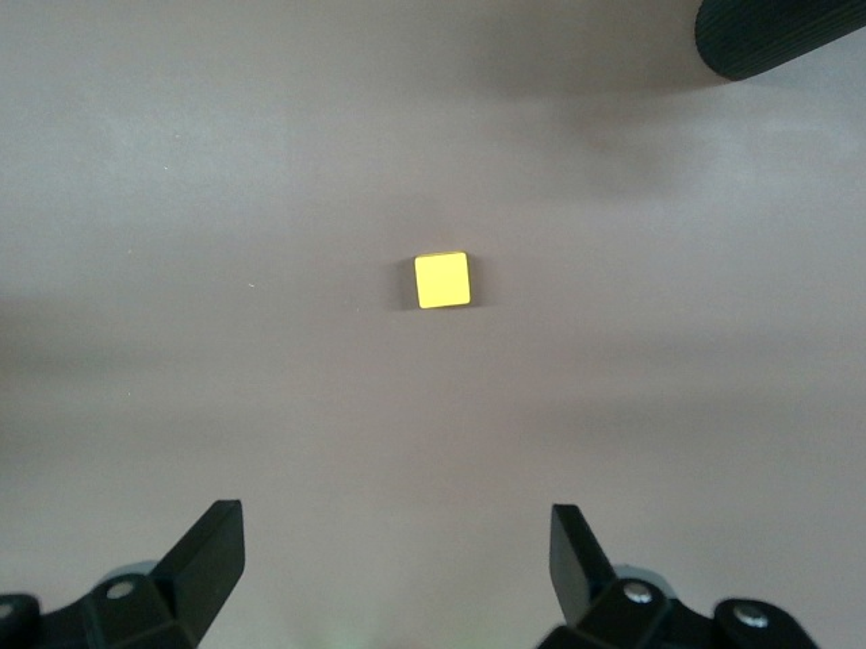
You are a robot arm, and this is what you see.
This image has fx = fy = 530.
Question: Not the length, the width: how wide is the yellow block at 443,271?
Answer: The true width of the yellow block at 443,271 is 0.050 meters.

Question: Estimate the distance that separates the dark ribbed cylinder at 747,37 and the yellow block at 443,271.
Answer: Measured in 3D, the distance from the dark ribbed cylinder at 747,37 to the yellow block at 443,271 is 0.326 meters.

